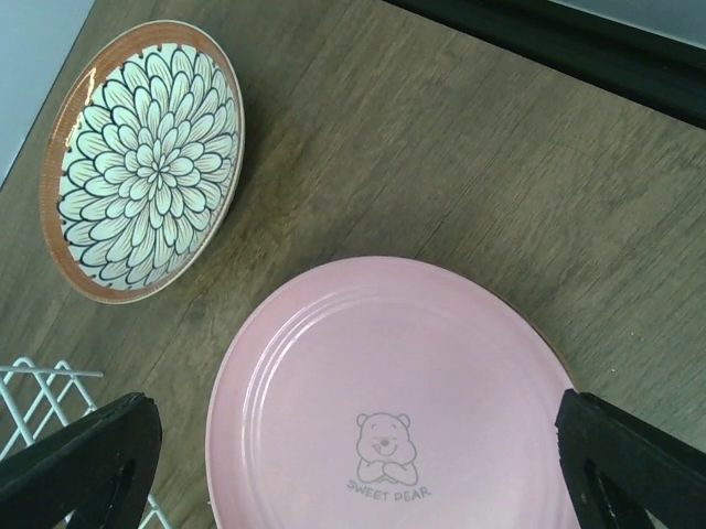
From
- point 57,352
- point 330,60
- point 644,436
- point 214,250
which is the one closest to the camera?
point 644,436

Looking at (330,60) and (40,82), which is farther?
(40,82)

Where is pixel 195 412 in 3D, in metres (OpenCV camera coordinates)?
(-0.109, 0.104, 0.301)

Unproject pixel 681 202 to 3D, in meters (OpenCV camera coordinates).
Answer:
(0.153, -0.029, 0.197)

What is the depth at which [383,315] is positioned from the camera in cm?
22.6

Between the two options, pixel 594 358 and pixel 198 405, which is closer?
pixel 594 358

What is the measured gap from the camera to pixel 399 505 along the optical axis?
220 mm

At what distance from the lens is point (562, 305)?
0.212 m

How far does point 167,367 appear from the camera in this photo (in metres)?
0.317

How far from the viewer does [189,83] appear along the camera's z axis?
12.81 inches

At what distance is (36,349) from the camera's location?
15.19 inches

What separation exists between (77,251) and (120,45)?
16.4 centimetres

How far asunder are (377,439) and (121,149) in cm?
30.6

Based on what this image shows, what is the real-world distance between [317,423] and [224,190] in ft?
0.538

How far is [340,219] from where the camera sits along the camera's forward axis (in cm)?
27.1

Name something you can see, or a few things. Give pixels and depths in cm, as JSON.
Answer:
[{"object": "floral plate", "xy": [143, 160], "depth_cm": 34.1}, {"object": "pink plate", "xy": [397, 375], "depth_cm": 22.7}, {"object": "rack", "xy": [44, 386], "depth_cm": 29.5}]

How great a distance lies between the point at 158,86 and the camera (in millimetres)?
339

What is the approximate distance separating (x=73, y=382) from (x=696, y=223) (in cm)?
43.8
